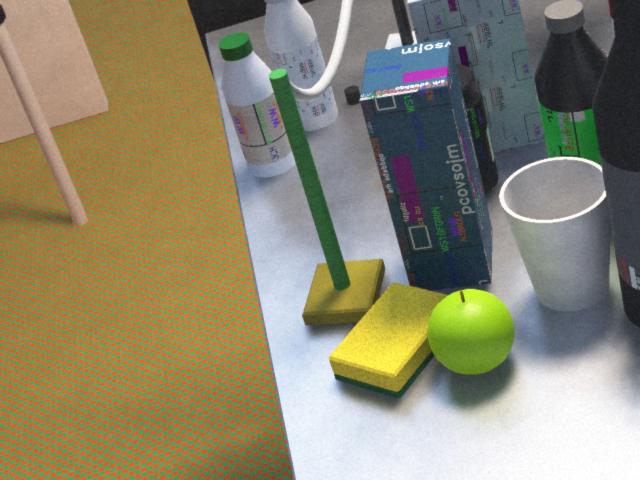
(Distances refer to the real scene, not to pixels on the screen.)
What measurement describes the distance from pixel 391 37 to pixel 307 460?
23.64 inches

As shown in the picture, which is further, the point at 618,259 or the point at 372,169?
the point at 372,169

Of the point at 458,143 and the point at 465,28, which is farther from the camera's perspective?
the point at 465,28

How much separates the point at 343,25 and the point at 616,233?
34.1 centimetres

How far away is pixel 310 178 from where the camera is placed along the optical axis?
109.4 centimetres

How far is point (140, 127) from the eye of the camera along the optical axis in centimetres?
289.9

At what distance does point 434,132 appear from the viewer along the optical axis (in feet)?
3.473

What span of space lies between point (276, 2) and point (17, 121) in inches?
68.58

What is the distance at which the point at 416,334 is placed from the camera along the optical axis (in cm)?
107.6

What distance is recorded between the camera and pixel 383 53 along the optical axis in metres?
1.096

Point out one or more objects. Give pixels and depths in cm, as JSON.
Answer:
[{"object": "sponge", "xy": [388, 342], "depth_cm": 107.7}, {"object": "box", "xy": [428, 164], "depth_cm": 107.7}]

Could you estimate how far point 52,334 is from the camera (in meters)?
2.393

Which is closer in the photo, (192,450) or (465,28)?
(465,28)

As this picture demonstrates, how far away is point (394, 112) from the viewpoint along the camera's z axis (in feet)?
3.450

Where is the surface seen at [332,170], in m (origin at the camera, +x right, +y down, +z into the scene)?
(0.012, -0.067, 1.337)

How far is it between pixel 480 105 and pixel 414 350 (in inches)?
9.78

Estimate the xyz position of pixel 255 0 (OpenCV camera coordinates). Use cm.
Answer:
(-7.8, -28.8, 167.5)

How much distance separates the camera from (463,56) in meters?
1.233
